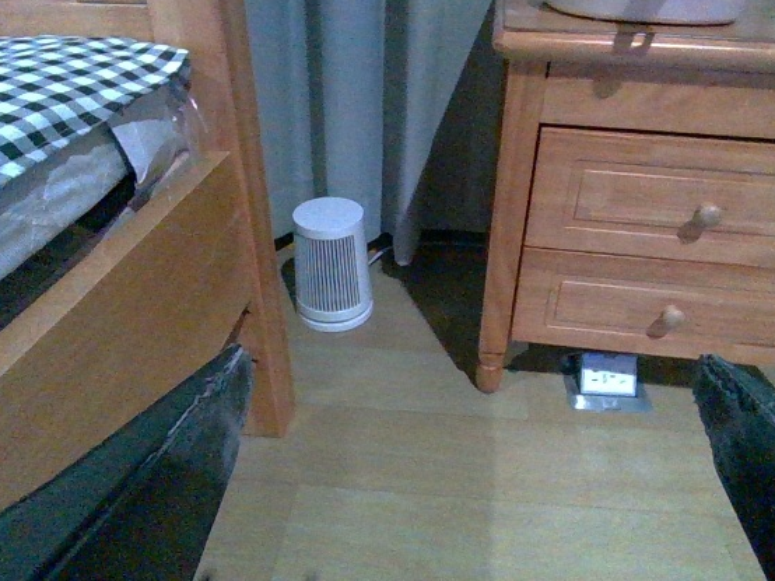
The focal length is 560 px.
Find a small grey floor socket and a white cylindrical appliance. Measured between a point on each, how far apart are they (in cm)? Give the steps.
Small grey floor socket: at (609, 378), depth ≈ 80.9 cm
White cylindrical appliance: at (329, 263), depth ≈ 86.6 cm
Gap in the image plane ≈ 44.7 cm
Depth gap = 86.6 - 80.9 = 5.7 cm
Total distance = sqrt(gap in the image plane^2 + depth gap^2) = sqrt(44.7^2 + 5.7^2) = 45.1 cm
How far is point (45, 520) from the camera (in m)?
0.062
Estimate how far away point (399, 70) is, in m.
0.890
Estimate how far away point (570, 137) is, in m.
0.593
